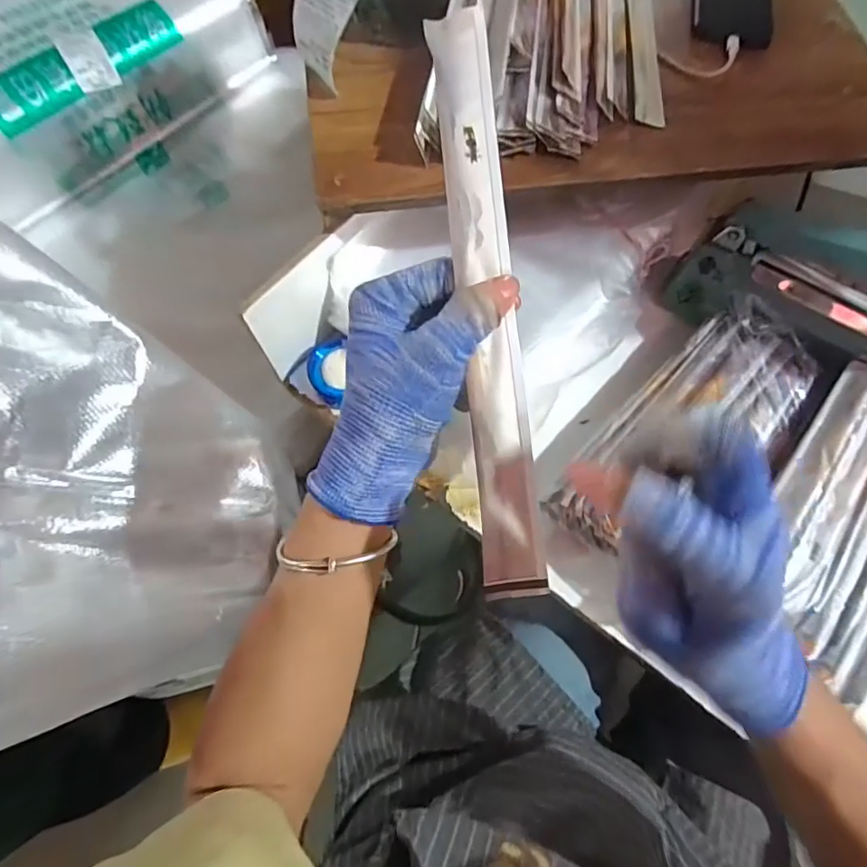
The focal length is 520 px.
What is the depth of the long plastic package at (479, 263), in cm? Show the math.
Opposite edges: (453, 14), (515, 590)
True size ~ 27.1 cm
Size in pixels = sqrt((515 - 453)**2 + (590 - 14)**2) = 579 px
Distance = focal length * true size / size in pixels = 520 * 27.1 / 579 = 24.3 cm
